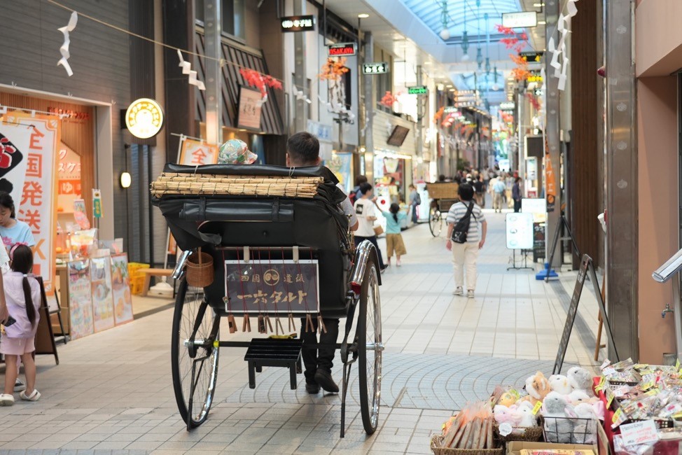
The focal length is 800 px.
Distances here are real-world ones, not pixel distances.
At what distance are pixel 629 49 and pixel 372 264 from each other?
2904 mm

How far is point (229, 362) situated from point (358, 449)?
309cm

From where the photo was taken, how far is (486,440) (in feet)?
12.7

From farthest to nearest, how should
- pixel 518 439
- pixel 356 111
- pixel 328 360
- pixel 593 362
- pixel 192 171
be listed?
pixel 356 111, pixel 593 362, pixel 328 360, pixel 192 171, pixel 518 439

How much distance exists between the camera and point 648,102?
650 cm

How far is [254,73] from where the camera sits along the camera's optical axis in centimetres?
1830

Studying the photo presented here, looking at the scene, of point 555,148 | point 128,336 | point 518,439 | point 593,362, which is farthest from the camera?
point 555,148

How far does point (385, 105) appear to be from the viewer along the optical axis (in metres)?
32.9

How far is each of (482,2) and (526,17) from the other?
14.9 m

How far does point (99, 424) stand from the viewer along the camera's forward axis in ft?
18.6

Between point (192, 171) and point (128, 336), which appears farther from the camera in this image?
point (128, 336)

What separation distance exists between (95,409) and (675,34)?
4.95m

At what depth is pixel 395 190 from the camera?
99.0 feet

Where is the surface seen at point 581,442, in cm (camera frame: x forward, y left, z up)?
(379, -114, -102)

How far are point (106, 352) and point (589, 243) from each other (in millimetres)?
10113

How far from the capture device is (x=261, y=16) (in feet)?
67.8

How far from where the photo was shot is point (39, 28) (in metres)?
10.9

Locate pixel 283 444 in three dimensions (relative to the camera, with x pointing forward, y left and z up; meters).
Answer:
(5.07, 0.37, -1.38)

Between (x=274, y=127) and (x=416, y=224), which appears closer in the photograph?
(x=274, y=127)

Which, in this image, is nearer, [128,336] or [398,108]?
[128,336]

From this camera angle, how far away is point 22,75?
409 inches

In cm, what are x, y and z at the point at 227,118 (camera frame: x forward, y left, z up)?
(1761, 249, 240)

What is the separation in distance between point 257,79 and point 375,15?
372 inches
